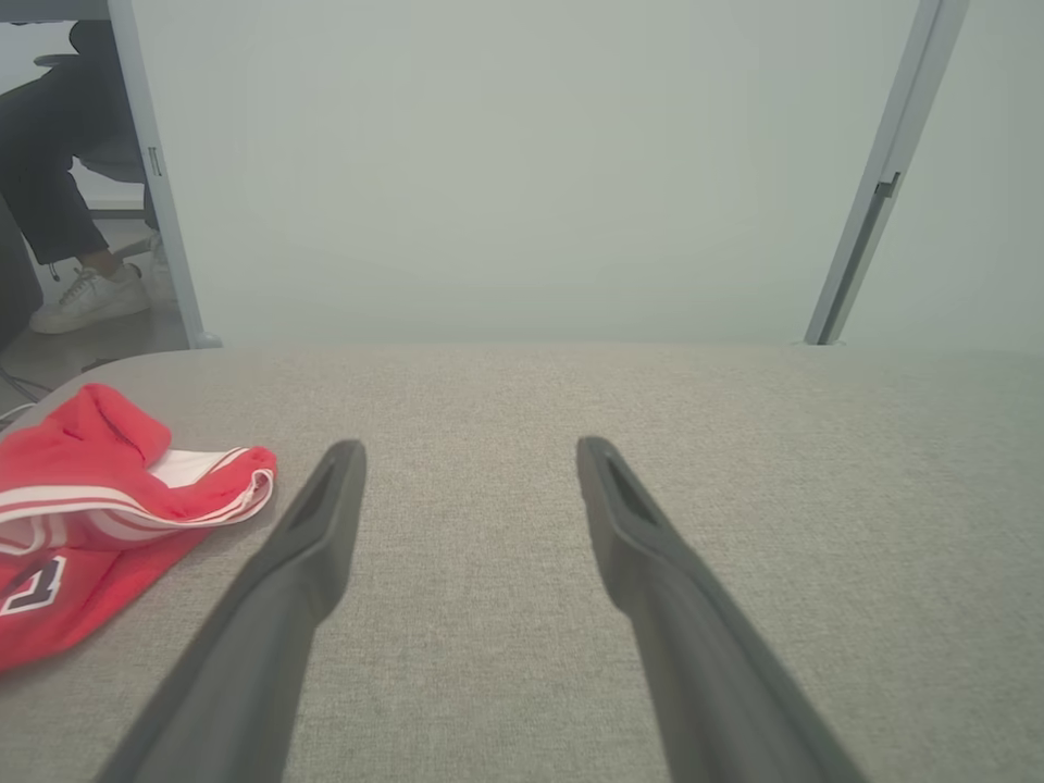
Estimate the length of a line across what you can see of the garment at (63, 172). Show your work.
Actual span ~ 40.9 cm
Endpoints: (40, 77), (84, 253)
Span in the image = sqrt((84 - 40)**2 + (253 - 77)**2) = 181 px
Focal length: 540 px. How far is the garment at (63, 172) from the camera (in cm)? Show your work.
Depth = focal length * actual span / span in the image = 540 * 40.9 / 181 = 122.0 cm
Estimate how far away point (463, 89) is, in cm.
66.2
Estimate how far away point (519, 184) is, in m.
0.72
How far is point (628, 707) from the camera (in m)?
0.21
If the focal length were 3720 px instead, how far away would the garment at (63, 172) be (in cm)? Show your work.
Depth = focal length * actual span / span in the image = 3720 * 40.9 / 181 = 840.6 cm
